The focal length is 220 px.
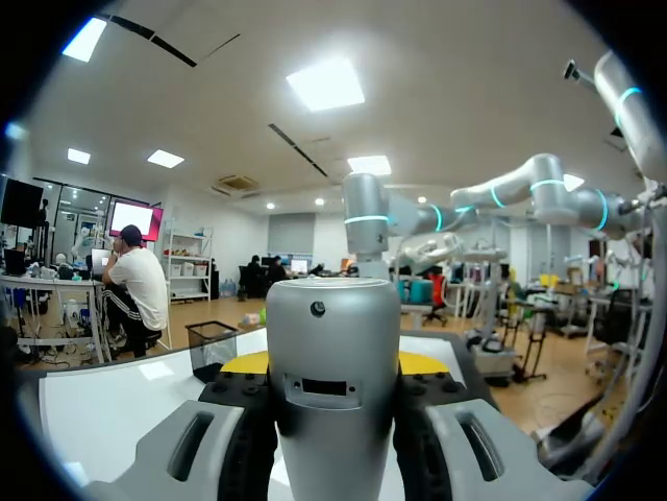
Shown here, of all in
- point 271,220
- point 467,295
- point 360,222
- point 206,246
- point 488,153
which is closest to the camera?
point 360,222

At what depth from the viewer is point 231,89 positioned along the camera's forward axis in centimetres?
150.0

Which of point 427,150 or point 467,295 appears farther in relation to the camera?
point 467,295

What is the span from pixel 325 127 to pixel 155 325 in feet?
8.695

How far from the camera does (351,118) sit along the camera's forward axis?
7.000ft

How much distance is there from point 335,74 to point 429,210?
164.9 cm

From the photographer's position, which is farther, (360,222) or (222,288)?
(222,288)

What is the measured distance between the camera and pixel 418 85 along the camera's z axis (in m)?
1.450

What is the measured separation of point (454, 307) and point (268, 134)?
480.5 centimetres

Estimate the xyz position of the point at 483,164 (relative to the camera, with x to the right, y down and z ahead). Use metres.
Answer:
(2.187, -1.427, 2.610)

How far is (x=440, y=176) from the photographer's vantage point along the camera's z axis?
336.0 cm

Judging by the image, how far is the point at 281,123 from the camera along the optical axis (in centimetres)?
221.9

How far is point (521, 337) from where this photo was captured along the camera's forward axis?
2.284m

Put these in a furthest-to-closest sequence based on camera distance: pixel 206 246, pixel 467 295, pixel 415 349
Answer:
1. pixel 206 246
2. pixel 467 295
3. pixel 415 349

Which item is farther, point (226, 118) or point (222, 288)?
point (222, 288)

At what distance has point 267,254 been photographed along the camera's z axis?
606.3cm

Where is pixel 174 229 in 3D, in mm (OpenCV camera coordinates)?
(-3641, -649, 3876)

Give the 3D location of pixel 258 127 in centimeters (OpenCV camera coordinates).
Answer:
(-99.0, -161.5, 226.1)

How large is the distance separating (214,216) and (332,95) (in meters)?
4.376

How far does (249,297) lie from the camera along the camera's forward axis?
5367 millimetres

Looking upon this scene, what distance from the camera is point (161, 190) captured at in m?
3.750

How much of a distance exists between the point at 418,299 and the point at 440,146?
2148mm

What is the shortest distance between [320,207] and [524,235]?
4.820 metres
